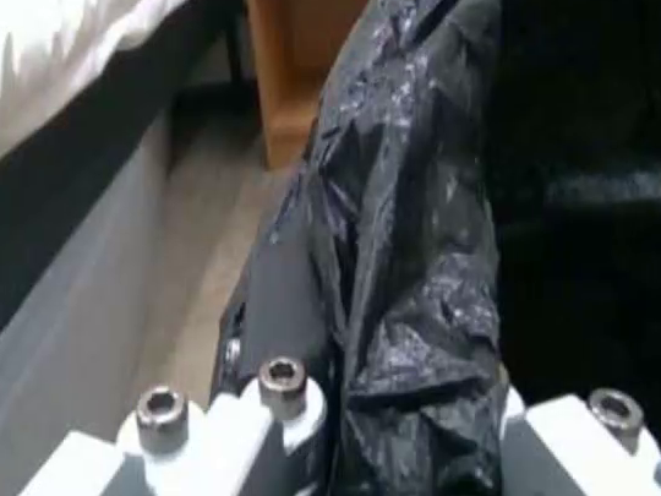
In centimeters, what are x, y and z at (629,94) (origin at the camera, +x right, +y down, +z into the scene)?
(8.8, -3.4, 17.8)

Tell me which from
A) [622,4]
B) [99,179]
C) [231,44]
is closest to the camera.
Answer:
[622,4]

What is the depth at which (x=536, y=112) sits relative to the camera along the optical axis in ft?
0.592

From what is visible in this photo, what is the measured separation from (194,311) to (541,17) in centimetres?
73.3

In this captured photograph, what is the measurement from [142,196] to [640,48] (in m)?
0.701

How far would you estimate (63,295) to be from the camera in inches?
21.01

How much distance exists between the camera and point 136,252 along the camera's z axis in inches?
28.83

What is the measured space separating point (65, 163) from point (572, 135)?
51.2 centimetres

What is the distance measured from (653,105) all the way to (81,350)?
0.511 m

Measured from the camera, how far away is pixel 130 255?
704 mm

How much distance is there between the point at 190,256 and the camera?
950mm

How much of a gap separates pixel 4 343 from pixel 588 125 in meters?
0.458

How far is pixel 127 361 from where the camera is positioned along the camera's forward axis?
67.4cm

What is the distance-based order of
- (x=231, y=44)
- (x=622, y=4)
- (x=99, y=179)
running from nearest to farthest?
(x=622, y=4)
(x=99, y=179)
(x=231, y=44)

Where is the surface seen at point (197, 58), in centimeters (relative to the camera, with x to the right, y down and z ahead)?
(-23.2, -24.6, 101.9)

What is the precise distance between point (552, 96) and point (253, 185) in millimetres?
953

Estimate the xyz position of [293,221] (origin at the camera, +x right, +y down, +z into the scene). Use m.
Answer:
(-0.008, -0.004, 0.120)

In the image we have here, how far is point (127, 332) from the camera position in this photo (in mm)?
678

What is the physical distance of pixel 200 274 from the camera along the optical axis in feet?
2.966

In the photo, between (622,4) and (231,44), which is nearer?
(622,4)

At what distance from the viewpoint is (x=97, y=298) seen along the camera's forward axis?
589 mm

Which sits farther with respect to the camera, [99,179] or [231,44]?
[231,44]
